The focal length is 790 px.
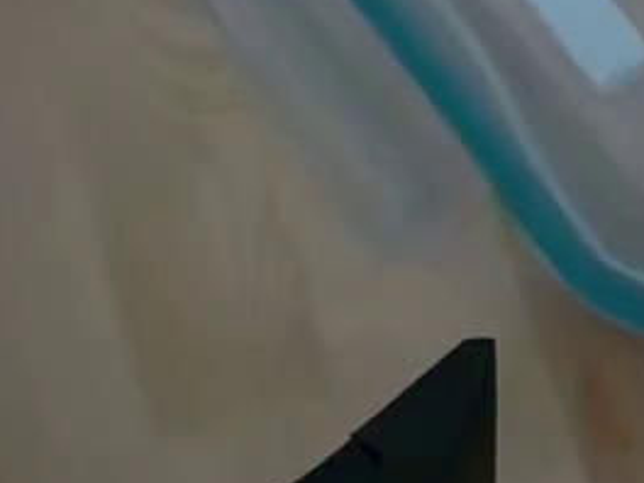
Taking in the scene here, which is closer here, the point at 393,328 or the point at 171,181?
the point at 393,328

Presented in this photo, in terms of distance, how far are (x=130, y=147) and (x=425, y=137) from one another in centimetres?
6.8

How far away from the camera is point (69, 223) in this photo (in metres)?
0.19

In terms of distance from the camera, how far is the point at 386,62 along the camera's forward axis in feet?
0.52

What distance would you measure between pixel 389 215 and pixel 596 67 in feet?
0.16

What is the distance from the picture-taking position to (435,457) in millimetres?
70

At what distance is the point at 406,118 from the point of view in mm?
157

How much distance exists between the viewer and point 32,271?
7.72 inches

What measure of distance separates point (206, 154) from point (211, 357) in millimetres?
43

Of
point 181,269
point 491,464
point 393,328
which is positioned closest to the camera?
point 491,464

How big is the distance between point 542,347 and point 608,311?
0.56 inches

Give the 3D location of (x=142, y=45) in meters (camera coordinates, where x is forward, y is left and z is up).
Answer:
(0.184, 0.037, 0.043)

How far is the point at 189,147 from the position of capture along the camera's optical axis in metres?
0.18

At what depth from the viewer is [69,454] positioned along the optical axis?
0.19m

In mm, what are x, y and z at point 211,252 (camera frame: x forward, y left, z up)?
(176, 22, -2)

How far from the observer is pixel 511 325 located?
5.79 inches

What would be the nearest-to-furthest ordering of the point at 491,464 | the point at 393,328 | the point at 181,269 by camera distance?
1. the point at 491,464
2. the point at 393,328
3. the point at 181,269

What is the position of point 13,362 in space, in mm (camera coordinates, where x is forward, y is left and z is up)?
(198, 67, -27)

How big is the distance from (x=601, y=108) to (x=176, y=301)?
3.84 inches

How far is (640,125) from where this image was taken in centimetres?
13.7

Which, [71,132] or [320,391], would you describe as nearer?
[320,391]
